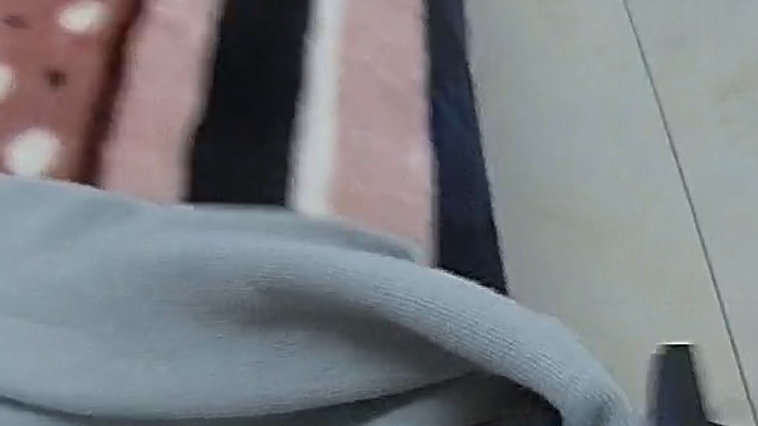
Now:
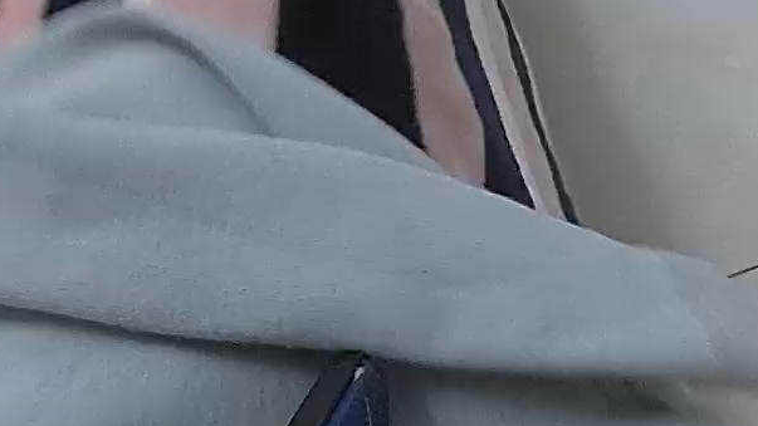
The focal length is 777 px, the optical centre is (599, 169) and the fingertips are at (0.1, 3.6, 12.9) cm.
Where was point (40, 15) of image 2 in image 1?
[184, 162]
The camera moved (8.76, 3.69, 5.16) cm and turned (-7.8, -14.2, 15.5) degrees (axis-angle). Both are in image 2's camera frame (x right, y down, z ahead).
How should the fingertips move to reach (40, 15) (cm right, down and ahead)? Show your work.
Match in image 1: (184, 162)
Lens distortion: too large to triangulate
Depth ≈ 17.2 cm
Right of the camera ≈ -15.5 cm
Down from the camera ≈ -4.3 cm
From the fingertips = (right, down, depth) − fingertips = (-15.5, -4.3, 17.2) − (0.1, 3.6, 12.9) = (-15.6, -7.9, 4.3) cm
Is that point where the fingertips would close? no
